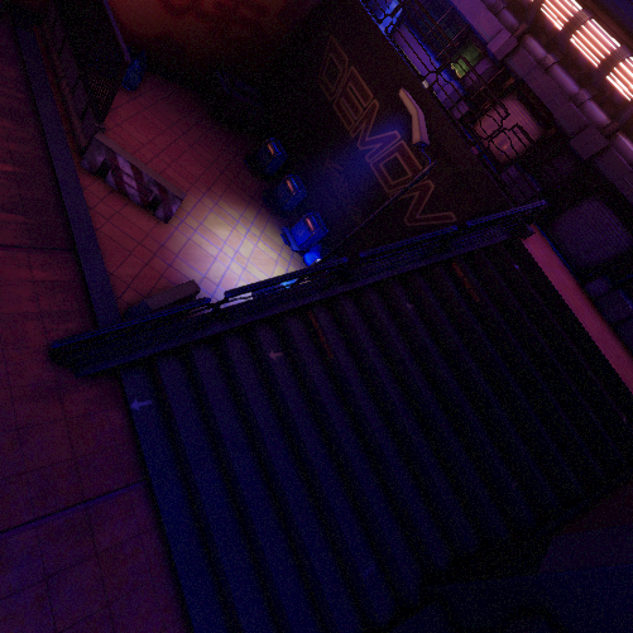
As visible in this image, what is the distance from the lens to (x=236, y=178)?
14.2 m

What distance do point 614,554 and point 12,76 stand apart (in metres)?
15.5

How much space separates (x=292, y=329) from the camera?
881cm

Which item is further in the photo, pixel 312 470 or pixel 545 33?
pixel 545 33

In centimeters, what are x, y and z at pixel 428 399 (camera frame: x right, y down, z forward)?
(237, 178, 897)

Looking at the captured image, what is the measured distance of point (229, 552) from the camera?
6.93m

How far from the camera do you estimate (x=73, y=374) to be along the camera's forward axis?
7052 mm

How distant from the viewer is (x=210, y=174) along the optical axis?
43.2 feet

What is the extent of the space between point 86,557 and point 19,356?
3.44 meters

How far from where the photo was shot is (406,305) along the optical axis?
9.80 m

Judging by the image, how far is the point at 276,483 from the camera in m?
7.59

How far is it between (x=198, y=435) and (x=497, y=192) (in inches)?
402

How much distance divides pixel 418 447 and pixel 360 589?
2.74 meters

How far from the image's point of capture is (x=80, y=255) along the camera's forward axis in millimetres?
8222

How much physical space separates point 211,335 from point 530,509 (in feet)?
24.2

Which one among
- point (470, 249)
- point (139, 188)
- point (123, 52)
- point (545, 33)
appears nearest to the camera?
point (123, 52)

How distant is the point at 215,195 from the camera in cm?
1278

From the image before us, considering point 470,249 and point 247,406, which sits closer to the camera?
point 247,406

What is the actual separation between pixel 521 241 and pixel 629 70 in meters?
6.92

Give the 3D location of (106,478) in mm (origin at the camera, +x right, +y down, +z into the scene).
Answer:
(-3564, 2731, 6611)

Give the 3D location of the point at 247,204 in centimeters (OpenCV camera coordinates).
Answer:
(-245, -391, 1378)

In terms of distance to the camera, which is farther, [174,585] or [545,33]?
[545,33]

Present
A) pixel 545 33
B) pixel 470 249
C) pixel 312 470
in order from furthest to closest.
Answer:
pixel 545 33 > pixel 470 249 > pixel 312 470
